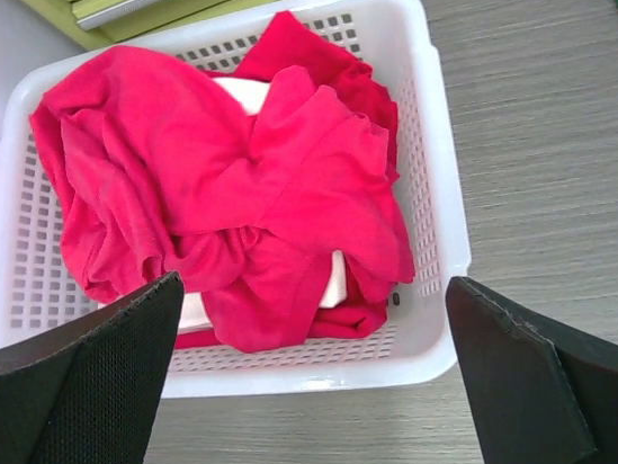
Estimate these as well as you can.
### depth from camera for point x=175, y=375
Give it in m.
It's about 0.284 m away.

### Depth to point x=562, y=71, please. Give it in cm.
Approximately 34.9 cm.

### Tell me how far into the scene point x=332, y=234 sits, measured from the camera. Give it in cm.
I'd estimate 28.4 cm.

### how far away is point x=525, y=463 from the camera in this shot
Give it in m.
Its depth is about 0.094 m.

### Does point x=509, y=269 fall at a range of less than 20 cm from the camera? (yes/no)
No

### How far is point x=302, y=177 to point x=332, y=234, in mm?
Straight line: 41 mm.

